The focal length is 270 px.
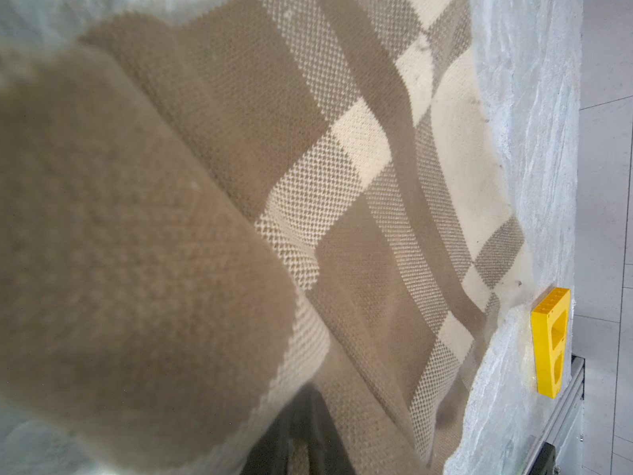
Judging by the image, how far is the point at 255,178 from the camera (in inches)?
3.80

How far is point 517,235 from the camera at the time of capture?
0.278 metres

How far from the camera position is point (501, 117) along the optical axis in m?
0.243

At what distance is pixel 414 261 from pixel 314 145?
9.5 centimetres

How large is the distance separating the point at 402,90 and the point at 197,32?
103 mm

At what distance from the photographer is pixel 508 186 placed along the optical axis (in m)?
0.260

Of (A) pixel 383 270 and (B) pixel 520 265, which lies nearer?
(A) pixel 383 270

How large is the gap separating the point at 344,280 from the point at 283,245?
0.131 ft

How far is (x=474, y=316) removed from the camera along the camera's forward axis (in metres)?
0.226

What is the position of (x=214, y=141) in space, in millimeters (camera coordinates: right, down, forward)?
(-34, -29, 87)

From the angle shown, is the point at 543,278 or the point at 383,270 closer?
the point at 383,270

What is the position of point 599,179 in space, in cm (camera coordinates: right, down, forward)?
(44.1, -8.5, 44.4)

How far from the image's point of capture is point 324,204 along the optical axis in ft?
0.391

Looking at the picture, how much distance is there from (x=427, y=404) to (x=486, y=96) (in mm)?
221

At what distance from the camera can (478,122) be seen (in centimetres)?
21.5

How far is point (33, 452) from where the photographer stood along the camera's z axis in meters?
0.069

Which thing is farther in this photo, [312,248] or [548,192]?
[548,192]

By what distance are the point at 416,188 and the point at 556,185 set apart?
0.309 meters

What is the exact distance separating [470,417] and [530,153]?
25.3 centimetres

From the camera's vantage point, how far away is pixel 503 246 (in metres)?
0.259

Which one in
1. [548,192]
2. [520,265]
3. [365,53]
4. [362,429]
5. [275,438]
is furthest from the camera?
[548,192]

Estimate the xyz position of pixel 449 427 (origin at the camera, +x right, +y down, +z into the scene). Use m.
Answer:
(0.101, 0.137, 0.205)

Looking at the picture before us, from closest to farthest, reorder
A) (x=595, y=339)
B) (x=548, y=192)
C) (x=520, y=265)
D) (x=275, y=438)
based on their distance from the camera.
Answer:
1. (x=275, y=438)
2. (x=520, y=265)
3. (x=548, y=192)
4. (x=595, y=339)
